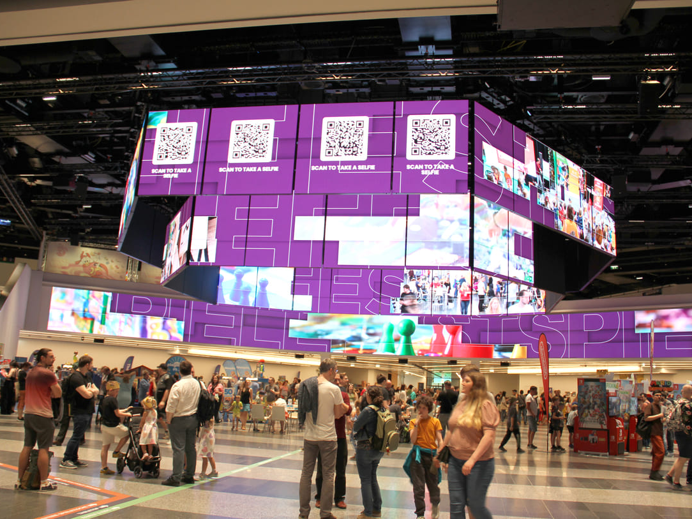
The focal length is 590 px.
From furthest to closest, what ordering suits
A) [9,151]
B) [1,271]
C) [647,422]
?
[1,271]
[9,151]
[647,422]

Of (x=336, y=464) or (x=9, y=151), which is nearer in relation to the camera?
(x=336, y=464)

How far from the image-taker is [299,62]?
39.1ft

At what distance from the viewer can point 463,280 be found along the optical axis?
68.0 feet

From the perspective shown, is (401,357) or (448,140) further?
(401,357)

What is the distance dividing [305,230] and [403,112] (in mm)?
3506

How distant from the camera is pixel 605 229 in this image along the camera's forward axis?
14792 mm

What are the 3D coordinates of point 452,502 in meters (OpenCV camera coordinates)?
(0.86, 1.96, 4.73)

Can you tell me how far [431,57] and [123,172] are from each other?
1169 centimetres

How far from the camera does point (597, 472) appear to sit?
420 inches

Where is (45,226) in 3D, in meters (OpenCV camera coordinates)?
(-13.17, -1.45, 25.94)

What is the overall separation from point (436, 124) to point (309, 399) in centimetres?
771

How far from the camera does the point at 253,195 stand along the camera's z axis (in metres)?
13.0

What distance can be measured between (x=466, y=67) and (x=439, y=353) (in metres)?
14.5

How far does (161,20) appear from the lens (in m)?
4.81

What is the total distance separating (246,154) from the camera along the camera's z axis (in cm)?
1281

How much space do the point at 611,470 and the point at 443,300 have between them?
10.1m

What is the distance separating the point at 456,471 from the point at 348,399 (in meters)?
4.55

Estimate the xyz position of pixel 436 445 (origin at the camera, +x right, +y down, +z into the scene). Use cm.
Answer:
(97, 198, 626)

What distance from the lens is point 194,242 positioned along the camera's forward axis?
14.2 meters

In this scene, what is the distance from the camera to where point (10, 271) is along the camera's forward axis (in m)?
31.1

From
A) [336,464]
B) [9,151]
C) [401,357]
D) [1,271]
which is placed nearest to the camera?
[336,464]

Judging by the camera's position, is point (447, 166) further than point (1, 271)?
No
